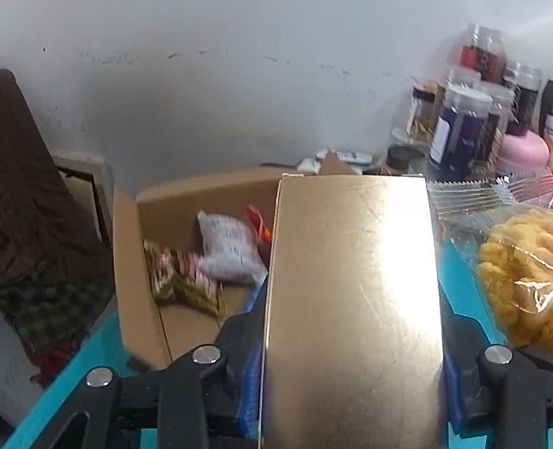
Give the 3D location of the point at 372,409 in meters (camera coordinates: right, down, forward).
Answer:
(0.020, 0.044, 0.077)

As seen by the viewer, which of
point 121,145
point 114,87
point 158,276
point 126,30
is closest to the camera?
point 158,276

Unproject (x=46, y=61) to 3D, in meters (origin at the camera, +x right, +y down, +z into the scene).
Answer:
(-0.622, -0.388, 0.754)

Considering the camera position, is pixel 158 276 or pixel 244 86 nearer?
pixel 158 276

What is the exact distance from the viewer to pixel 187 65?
655 millimetres

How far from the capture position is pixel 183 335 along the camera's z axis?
1.175 feet

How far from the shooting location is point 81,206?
913 millimetres

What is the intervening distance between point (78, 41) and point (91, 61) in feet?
0.210

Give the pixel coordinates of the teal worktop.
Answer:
(48, 412)

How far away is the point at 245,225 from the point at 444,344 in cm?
36.3

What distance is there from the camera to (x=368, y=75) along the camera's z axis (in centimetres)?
56.6

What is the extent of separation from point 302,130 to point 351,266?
0.597 m

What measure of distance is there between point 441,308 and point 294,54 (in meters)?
0.584

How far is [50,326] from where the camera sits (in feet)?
2.105

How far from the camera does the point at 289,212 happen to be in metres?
0.103

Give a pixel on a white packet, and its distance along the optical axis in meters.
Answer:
[228, 247], 0.394 meters

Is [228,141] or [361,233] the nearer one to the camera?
[361,233]

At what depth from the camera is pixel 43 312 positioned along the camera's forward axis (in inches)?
25.63

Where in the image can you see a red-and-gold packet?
[182,273]

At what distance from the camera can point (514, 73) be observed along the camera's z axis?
1.307 feet
